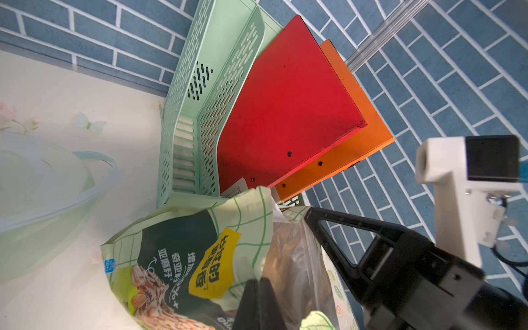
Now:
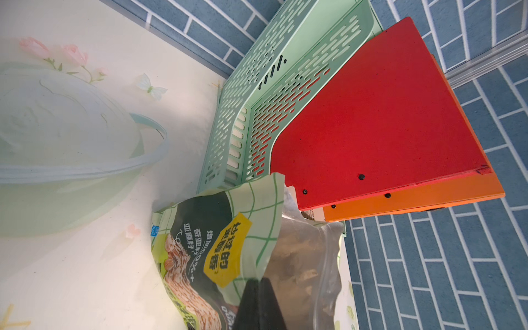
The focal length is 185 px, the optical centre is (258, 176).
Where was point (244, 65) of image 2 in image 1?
[174, 83]
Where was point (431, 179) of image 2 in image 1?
[333, 141]
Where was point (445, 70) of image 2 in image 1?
[357, 46]
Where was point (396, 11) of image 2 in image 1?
[295, 8]
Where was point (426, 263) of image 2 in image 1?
[381, 212]
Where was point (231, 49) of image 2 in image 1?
[163, 69]
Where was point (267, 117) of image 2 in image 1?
[210, 123]
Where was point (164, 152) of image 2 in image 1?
[115, 179]
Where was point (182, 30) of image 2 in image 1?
[111, 64]
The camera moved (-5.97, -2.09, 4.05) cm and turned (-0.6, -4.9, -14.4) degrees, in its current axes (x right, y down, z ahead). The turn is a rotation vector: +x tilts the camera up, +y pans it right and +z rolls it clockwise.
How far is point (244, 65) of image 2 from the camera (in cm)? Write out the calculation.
Same point in image 1: (174, 83)
Lens distortion: small, but non-square pixels can throw off triangulation
Depth by eye ≈ 34.2 cm
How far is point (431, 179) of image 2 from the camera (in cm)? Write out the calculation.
Same point in image 1: (333, 141)
Lens distortion: small
Corrected for the turn = (333, 141) rotated by (0.6, 4.9, 14.4) degrees = (359, 160)
Disparity in x = 359 − 431 = -72 px
Pixels from centre = 359 − 258 = 101 px
Depth = (focal length × move right − pixels from centre × move ahead) / disparity = (185 × (-5.97) − 101 × 4.05) / (-72) = (-1104.45 − 409.05) / (-72) = -1513.5 / (-72) = 21.0 cm
